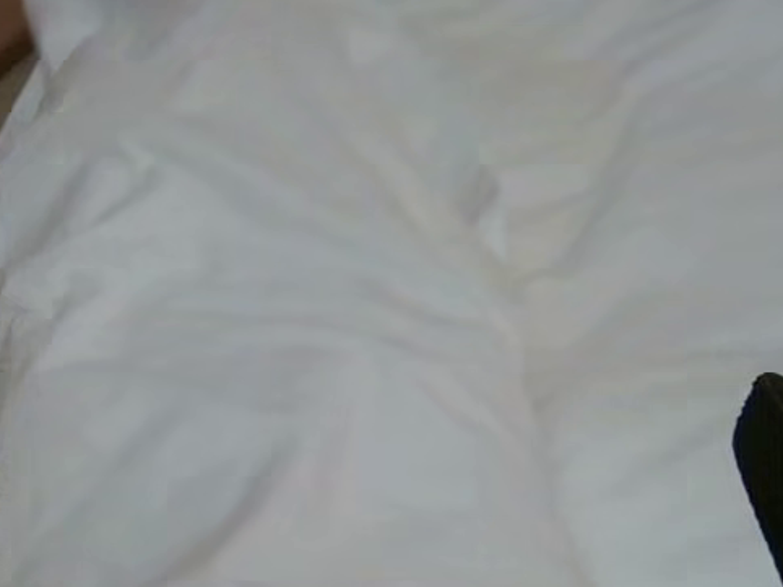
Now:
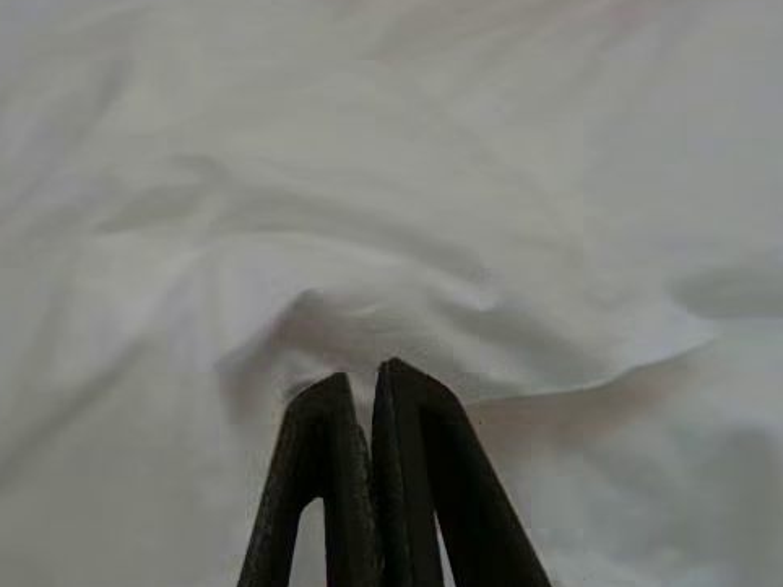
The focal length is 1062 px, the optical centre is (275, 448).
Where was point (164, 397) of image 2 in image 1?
out of view
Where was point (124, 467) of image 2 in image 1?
out of view
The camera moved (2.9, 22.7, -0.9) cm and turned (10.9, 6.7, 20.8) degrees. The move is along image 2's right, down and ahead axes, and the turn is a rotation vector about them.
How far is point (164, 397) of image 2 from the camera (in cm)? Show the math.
Same point in image 1: out of view, so can't triangulate
Estimated depth ≈ 30.9 cm
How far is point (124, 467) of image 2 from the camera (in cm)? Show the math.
Same point in image 1: out of view, so can't triangulate
Estimated depth ≈ 31.3 cm
